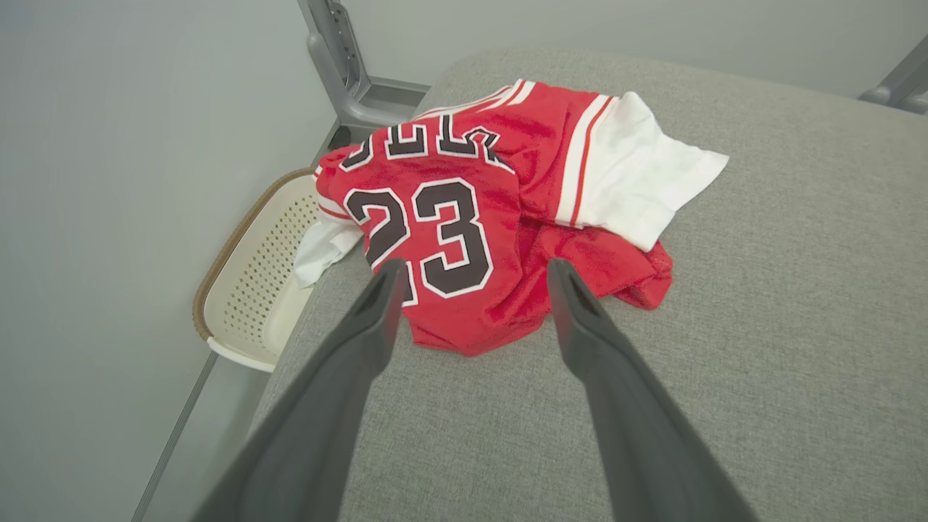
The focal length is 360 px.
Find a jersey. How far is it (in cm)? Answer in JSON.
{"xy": [507, 138], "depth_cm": 24.3}
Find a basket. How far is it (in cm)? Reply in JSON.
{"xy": [250, 304], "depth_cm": 54.3}
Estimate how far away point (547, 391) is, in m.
0.201
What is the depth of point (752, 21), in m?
0.517
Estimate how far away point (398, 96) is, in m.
0.847
